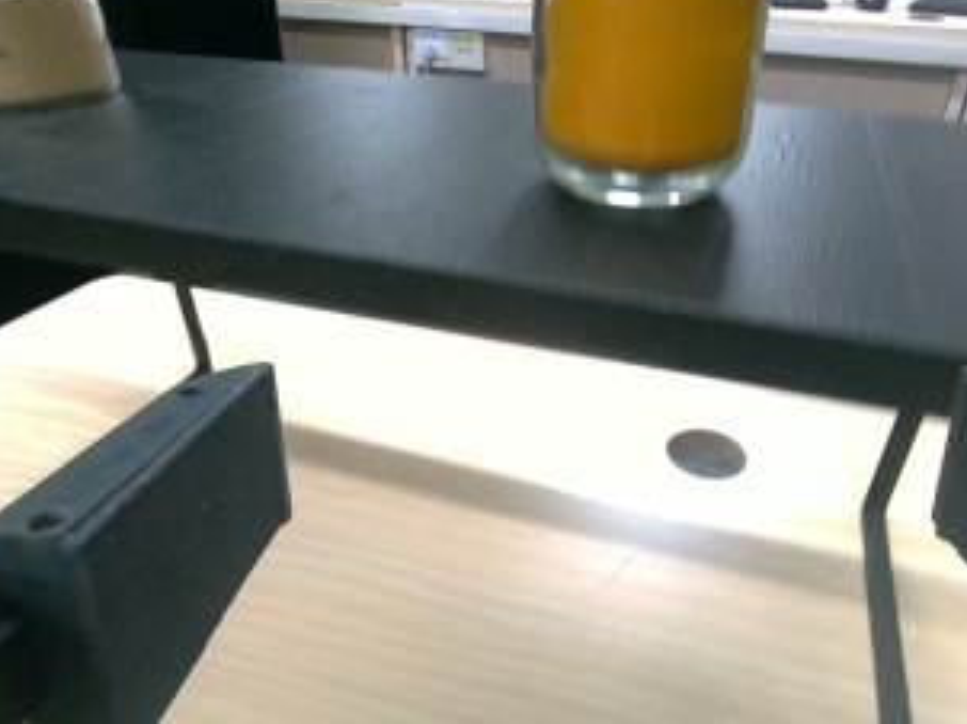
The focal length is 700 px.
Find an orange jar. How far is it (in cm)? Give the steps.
Location: (651, 68)
Opposite edges: (536, 81), (754, 81)
Apparent size = 754 - 536 = 218 px
Real size ≈ 5.9 cm
Distance from the camera = focal length * real size / apparent size = 700 * 5.9 / 218 = 18.9 cm
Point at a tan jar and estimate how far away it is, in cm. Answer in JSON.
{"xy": [14, 27], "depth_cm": 27.1}
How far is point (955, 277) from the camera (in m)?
0.170
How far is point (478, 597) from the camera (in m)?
0.317
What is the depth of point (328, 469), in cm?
38.9
